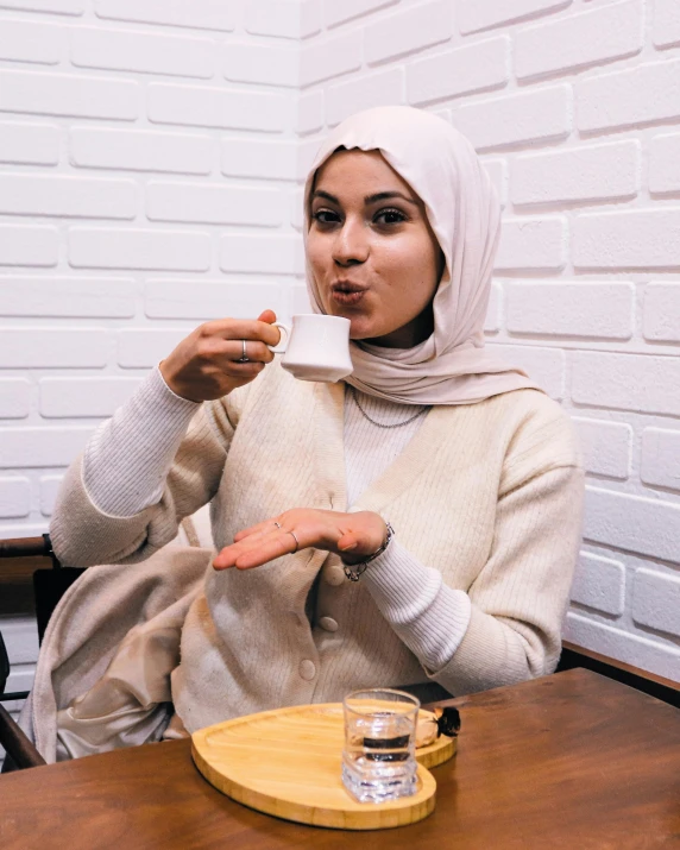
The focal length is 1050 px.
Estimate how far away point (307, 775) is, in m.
0.938
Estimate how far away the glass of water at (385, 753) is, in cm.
88.9
